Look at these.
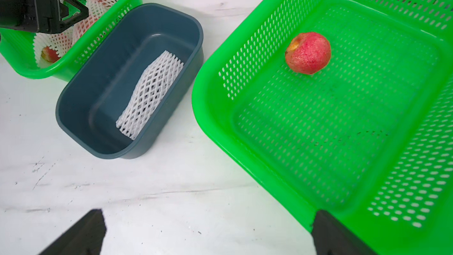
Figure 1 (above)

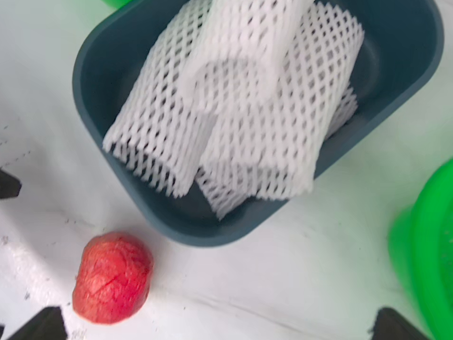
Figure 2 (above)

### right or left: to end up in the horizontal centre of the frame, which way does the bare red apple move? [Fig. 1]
left

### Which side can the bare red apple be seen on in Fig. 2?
left

